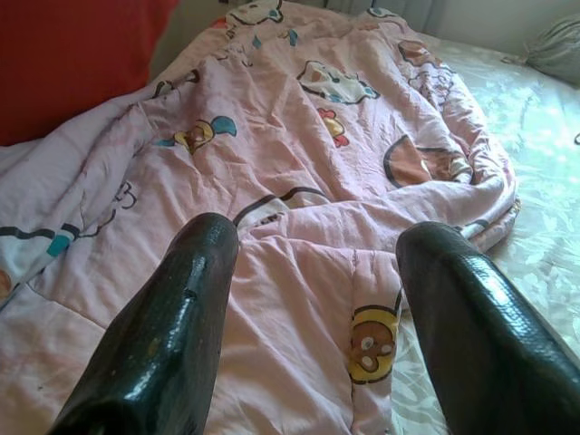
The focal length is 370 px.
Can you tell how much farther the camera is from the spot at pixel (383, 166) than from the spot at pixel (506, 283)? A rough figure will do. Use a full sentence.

The spot at pixel (383, 166) is farther from the camera than the spot at pixel (506, 283) by 573 millimetres.

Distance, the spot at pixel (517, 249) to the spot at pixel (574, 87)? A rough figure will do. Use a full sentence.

The straight-line distance between the spot at pixel (517, 249) and the spot at pixel (574, 87) is 898 millimetres.

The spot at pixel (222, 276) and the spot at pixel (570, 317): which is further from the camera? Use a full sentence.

Looking at the spot at pixel (222, 276) and the spot at pixel (570, 317), the one further back is the spot at pixel (570, 317).

